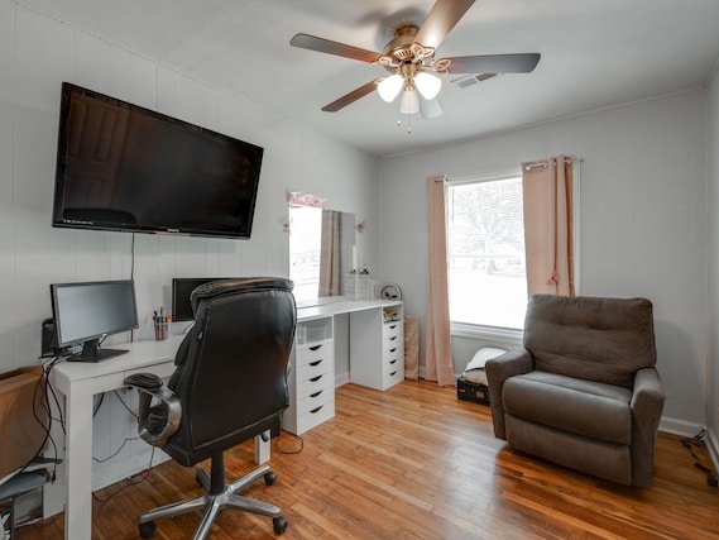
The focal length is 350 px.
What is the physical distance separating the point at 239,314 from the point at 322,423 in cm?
173

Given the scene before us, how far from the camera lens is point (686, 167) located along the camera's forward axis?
261cm

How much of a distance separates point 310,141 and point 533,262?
7.53 ft

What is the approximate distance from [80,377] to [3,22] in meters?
1.71

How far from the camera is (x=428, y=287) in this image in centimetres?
377

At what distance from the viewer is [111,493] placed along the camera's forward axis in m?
1.94

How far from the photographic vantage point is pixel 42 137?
1776 mm

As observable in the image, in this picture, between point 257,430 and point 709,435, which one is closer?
point 257,430

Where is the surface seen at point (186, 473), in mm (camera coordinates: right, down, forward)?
(-1052, 1235, 2137)

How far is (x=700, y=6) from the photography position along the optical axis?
68.8 inches

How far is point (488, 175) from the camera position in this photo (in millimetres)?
3463

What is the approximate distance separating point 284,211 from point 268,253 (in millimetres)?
397

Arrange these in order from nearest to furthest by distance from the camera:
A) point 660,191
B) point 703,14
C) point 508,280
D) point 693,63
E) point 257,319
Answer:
point 257,319
point 703,14
point 693,63
point 660,191
point 508,280

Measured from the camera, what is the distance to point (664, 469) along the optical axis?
7.16 ft

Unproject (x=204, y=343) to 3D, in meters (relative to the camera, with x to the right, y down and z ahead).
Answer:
(-0.59, 0.28, 1.33)

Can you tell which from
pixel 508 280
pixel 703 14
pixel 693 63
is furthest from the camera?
pixel 508 280

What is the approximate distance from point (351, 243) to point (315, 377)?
1.56 meters

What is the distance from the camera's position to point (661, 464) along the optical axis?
7.35 ft

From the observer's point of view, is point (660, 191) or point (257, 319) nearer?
point (257, 319)

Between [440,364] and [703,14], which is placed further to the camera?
[440,364]

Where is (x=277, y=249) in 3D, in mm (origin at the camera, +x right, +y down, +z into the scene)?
(-690, -169, 2964)

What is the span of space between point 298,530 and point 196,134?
2.19m

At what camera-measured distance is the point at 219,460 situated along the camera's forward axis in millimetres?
1699
